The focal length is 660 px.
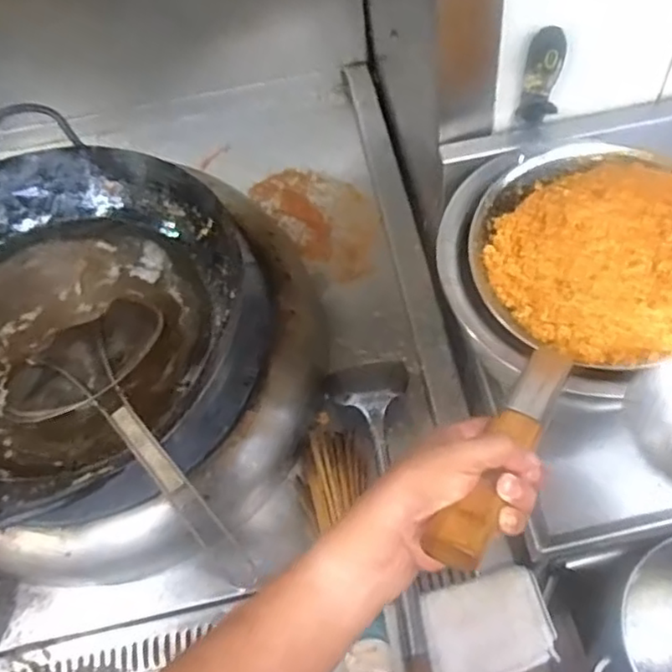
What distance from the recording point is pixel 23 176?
2.830 ft

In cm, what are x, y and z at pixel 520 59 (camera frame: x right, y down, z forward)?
(17.8, -26.0, 63.1)

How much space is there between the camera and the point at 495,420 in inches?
18.18

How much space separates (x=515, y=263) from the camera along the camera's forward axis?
0.624m

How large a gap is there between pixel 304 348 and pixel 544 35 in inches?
17.59

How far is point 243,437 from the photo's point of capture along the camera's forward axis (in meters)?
0.768

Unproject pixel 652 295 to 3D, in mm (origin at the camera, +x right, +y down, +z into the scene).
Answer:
(278, -35, 555)

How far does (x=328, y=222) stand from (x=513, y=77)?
1.341 feet

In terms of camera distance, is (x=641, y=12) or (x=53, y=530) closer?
(x=641, y=12)

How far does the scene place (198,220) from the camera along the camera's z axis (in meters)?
0.816

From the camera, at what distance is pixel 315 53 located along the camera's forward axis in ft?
3.600

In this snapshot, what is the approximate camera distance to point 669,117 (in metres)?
0.704

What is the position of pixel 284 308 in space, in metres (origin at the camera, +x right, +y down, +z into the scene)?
(-0.059, -0.032, 0.833)

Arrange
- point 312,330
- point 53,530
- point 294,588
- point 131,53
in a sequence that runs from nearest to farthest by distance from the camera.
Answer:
point 294,588
point 53,530
point 312,330
point 131,53

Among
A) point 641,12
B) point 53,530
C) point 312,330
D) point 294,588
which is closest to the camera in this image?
point 294,588

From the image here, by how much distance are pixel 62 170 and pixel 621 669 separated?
92.1 centimetres

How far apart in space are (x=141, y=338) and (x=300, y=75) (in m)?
0.581

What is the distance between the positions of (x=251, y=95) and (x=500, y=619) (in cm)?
87.5

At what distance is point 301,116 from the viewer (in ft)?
3.646

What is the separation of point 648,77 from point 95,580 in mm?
814

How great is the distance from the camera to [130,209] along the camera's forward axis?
2.772 feet

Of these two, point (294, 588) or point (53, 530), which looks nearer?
point (294, 588)

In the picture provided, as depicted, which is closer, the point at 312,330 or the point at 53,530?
the point at 53,530
